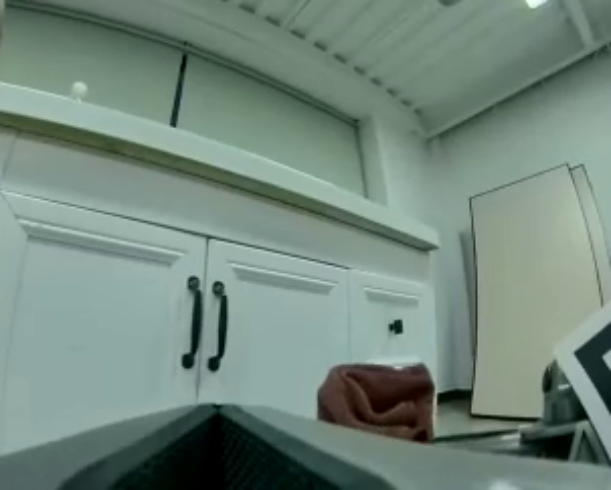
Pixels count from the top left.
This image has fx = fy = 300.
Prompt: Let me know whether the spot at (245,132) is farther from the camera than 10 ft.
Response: no

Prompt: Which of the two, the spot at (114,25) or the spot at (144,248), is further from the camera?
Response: the spot at (114,25)

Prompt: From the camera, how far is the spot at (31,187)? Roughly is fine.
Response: 1 ft

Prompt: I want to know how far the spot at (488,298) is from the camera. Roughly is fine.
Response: 8 ft

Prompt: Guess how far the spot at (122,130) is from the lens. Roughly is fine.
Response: 1 ft

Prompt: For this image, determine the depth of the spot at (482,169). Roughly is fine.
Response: 10 ft

